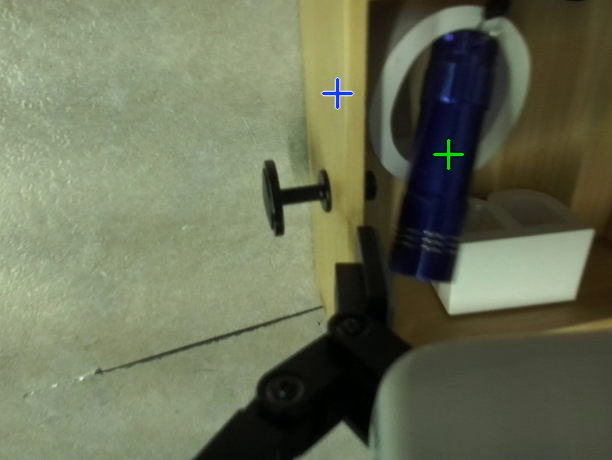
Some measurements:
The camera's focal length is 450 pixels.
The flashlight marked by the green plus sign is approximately 2.1 centimetres in width.
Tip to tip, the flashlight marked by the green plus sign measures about 8.6 centimetres.
